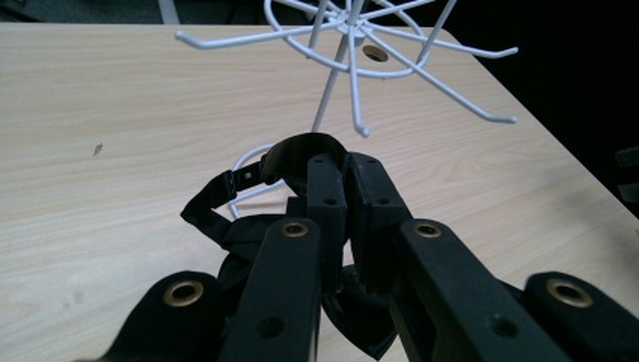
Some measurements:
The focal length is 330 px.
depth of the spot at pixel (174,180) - 13.1 in
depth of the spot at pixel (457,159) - 18.5 in
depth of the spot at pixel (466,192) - 17.0 in
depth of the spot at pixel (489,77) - 26.1 in
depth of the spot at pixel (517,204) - 17.6 in
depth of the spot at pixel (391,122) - 18.7 in
